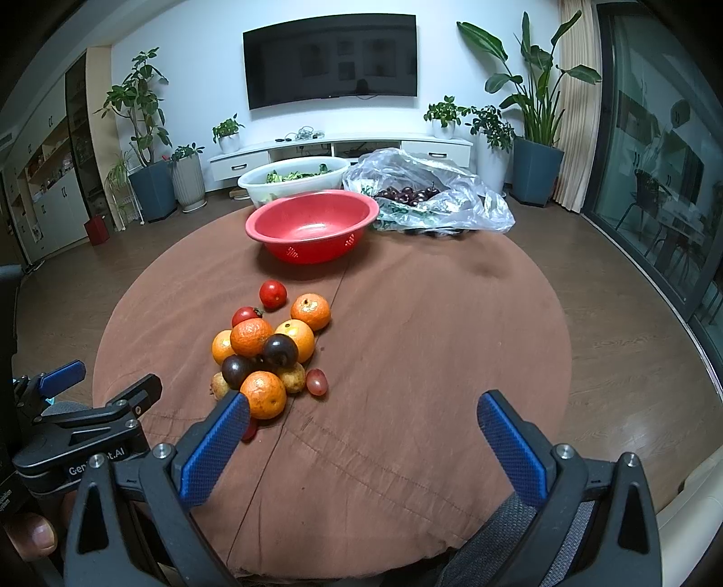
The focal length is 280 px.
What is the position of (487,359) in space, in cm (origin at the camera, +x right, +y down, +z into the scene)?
(11.9, 4.3, 24.3)

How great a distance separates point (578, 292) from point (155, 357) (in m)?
1.483

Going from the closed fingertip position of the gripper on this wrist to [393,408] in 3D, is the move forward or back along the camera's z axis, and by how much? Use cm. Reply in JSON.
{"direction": "forward", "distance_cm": 8.2}

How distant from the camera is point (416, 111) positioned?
1.668 metres

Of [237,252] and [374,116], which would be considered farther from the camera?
[374,116]

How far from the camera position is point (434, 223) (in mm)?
352

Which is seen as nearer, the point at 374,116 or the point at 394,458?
the point at 394,458

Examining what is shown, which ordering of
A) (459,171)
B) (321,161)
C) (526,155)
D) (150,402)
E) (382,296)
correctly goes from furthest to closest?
(526,155), (321,161), (459,171), (382,296), (150,402)

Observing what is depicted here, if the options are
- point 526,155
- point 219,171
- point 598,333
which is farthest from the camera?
point 219,171

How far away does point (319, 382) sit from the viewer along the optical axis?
218 mm

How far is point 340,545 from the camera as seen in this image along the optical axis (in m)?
0.136

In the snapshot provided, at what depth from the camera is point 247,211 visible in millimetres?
487

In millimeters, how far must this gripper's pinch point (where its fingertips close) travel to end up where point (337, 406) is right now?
94

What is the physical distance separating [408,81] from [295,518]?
2.307 m

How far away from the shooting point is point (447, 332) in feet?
0.880

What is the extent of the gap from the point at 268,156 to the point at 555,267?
1.985 m

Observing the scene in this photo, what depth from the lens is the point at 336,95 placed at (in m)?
1.580

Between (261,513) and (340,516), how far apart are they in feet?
0.183

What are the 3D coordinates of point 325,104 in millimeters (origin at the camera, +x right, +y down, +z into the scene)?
(-283, -1593, 1648)

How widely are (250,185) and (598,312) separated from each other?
54.74 inches

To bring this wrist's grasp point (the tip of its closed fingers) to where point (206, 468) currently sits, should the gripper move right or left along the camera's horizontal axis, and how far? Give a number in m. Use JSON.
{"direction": "left", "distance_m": 0.050}

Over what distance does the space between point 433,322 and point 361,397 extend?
11.0cm

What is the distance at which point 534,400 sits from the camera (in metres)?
0.208

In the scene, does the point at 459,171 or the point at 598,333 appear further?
the point at 598,333

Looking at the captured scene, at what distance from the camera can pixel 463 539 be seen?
133 mm

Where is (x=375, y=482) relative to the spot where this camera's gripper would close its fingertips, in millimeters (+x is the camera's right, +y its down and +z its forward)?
(8, 81, 40)

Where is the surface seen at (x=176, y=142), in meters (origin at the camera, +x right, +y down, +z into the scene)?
(-1.639, -1.509, 1.670)
